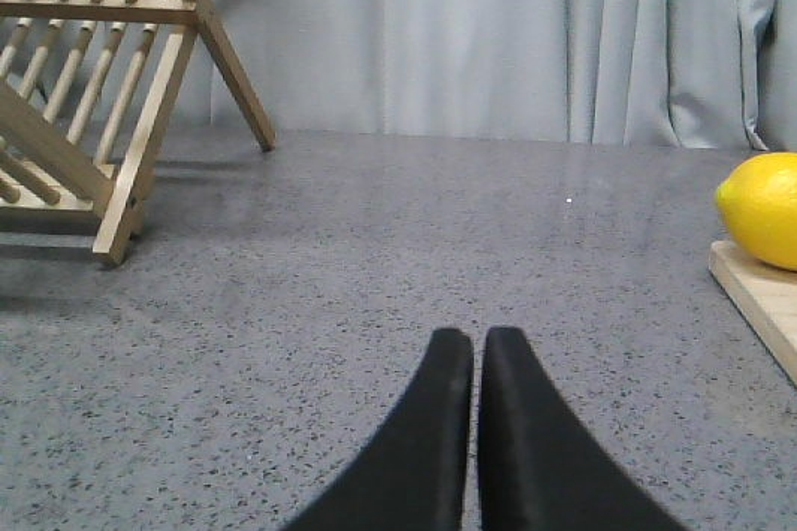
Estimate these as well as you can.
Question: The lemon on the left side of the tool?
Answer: no

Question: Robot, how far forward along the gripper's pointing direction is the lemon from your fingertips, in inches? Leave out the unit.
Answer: 9.4

